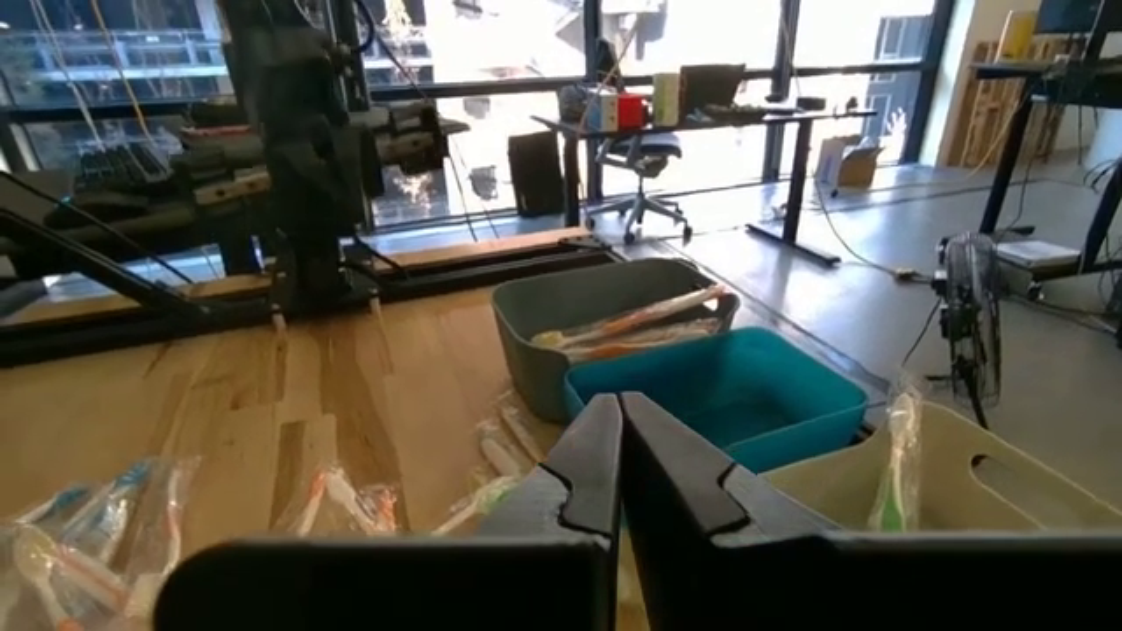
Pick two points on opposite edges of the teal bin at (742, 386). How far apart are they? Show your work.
True size: about 16.9 cm
Edge pixels: (619, 358), (856, 429)
Size in pixels = sqrt((856 - 619)^2 + (429 - 358)^2) = 247 px
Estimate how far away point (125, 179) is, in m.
0.906
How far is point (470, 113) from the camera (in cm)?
343.2
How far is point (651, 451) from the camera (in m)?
0.080
